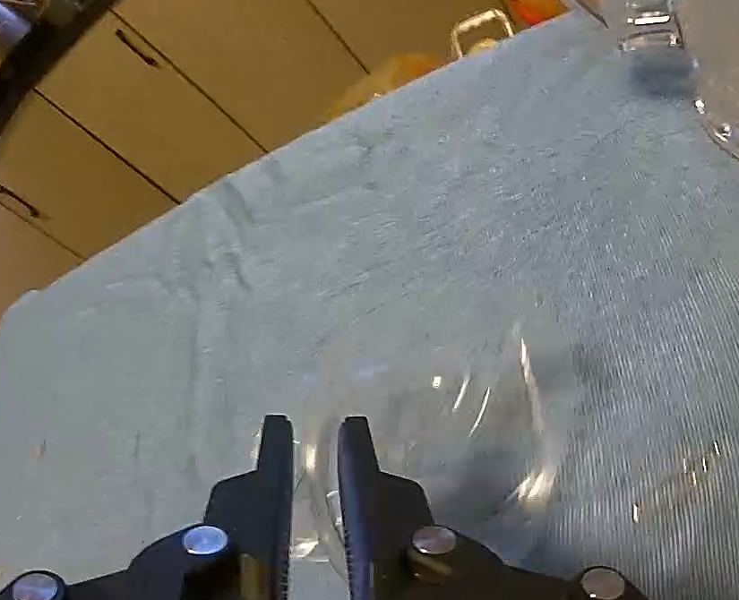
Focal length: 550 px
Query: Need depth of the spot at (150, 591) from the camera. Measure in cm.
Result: 6.5 cm
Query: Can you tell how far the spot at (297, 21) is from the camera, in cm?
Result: 109.8 cm
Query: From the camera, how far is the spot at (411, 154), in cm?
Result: 23.7 cm
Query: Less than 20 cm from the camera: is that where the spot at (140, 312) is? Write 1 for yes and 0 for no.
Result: 0
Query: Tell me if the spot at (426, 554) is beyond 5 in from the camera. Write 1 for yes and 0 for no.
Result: 0
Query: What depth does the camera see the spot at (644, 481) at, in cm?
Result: 12.7 cm
